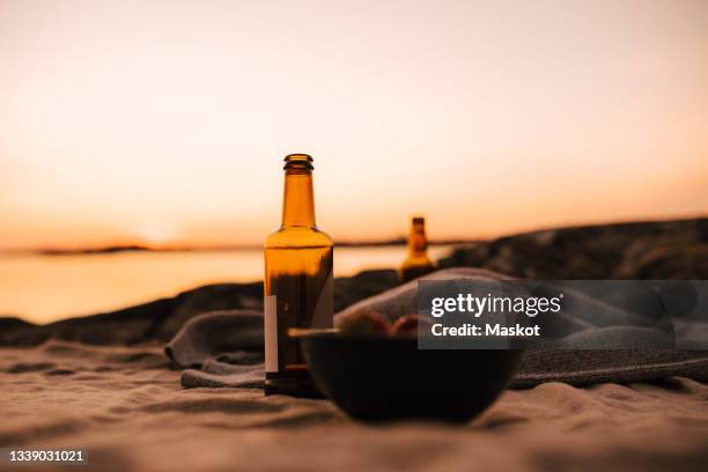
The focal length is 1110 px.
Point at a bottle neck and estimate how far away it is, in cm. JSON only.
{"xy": [299, 199], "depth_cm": 109.5}
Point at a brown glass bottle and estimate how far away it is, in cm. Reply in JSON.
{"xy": [296, 281], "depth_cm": 105.5}
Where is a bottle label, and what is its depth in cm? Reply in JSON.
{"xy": [271, 332], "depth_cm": 104.9}
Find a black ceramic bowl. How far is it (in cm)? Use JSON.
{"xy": [405, 377], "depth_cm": 82.9}
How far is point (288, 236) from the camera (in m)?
1.075
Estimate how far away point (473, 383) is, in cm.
84.6
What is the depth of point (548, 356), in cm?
116.8
